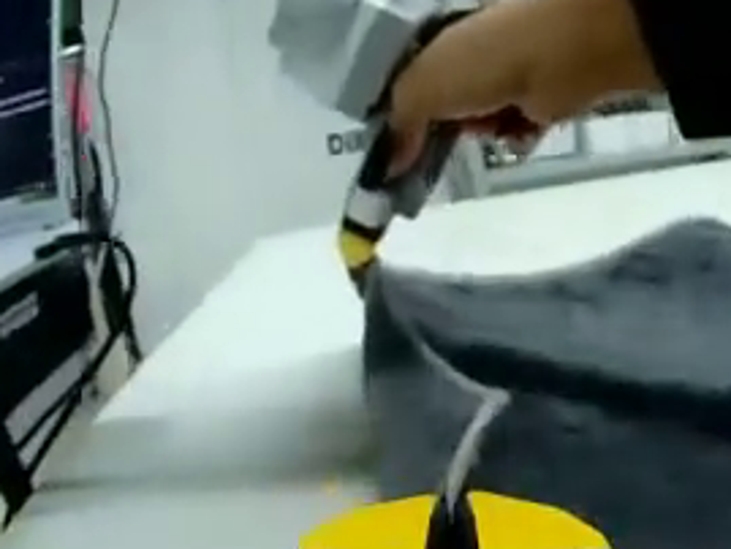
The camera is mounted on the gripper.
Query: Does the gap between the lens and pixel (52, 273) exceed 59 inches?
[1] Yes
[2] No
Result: 1
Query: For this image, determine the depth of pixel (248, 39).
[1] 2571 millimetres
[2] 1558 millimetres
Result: 1
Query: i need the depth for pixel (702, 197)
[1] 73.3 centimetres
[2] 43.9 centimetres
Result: 1
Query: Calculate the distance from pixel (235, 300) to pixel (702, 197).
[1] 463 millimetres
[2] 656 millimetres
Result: 2
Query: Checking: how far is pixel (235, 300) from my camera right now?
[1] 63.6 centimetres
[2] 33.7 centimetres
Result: 1
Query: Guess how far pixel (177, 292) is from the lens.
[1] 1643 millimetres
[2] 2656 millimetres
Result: 2
